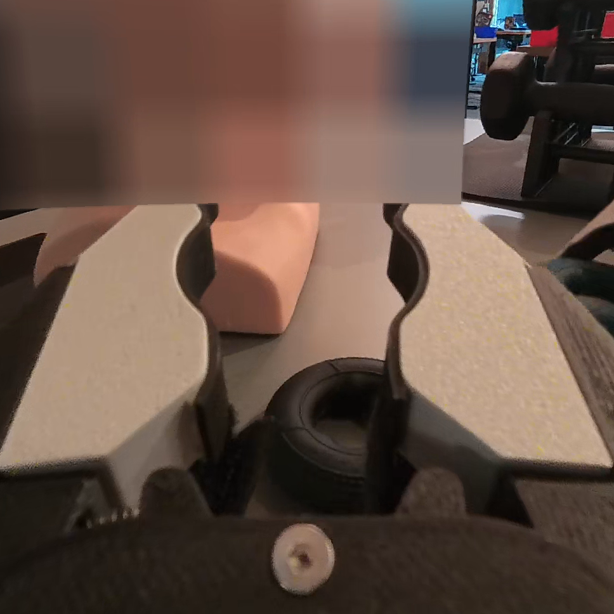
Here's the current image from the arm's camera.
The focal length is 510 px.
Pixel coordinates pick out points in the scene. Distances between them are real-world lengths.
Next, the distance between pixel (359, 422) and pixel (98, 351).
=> 16.5 centimeters
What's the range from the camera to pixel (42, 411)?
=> 7.2 centimeters
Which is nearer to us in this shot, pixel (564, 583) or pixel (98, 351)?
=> Pixel (564, 583)
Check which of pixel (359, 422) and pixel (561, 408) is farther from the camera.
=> Pixel (359, 422)
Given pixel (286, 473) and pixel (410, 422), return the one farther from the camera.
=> Pixel (286, 473)
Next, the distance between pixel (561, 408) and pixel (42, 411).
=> 6.9 centimeters
